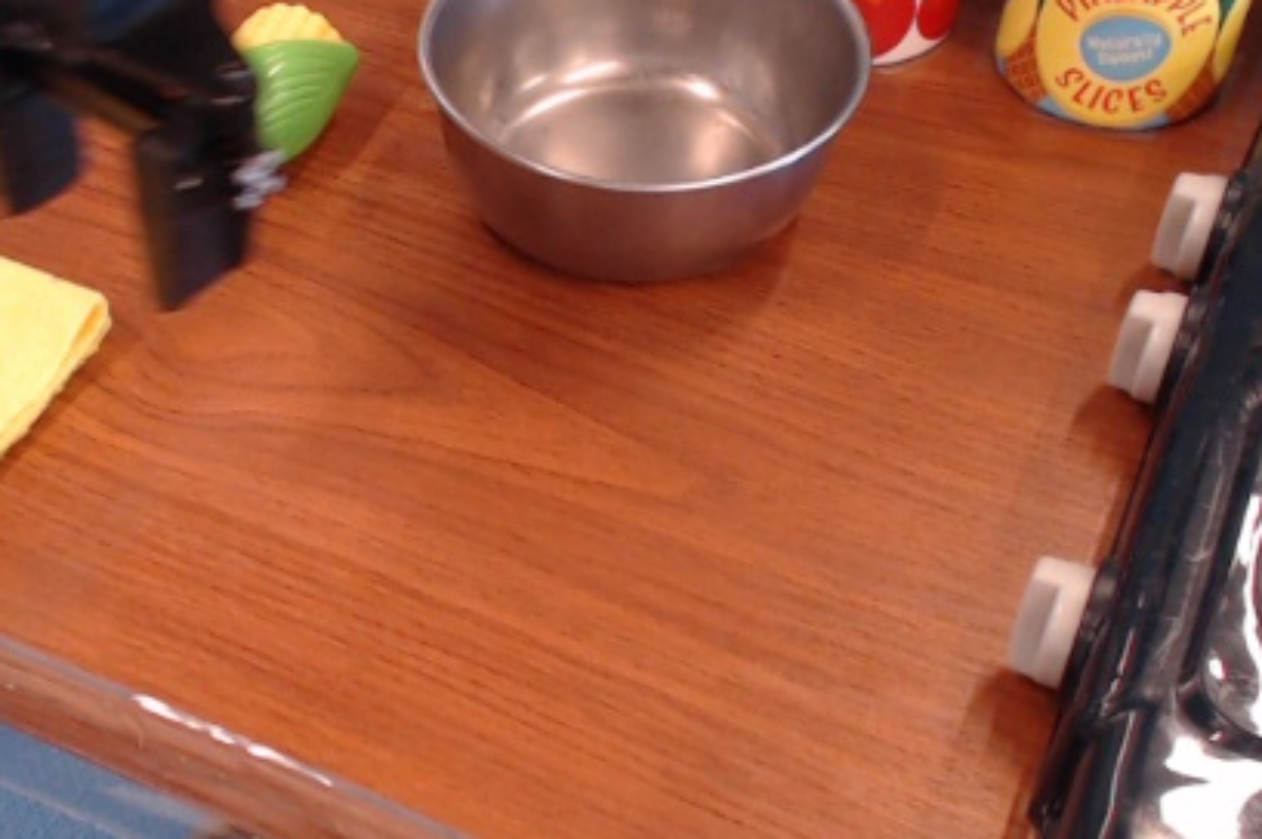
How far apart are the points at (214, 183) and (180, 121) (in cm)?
1.7
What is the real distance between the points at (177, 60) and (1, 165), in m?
0.079
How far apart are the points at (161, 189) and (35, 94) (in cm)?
6.6
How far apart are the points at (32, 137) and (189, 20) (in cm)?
7.1
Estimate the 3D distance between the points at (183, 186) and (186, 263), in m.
0.024
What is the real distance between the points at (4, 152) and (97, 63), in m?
0.041
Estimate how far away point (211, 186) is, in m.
0.411
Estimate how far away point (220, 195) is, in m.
0.430
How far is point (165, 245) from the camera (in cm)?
41.9
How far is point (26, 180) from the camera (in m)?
0.461
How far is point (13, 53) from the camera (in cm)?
43.3
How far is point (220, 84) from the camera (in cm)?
38.7
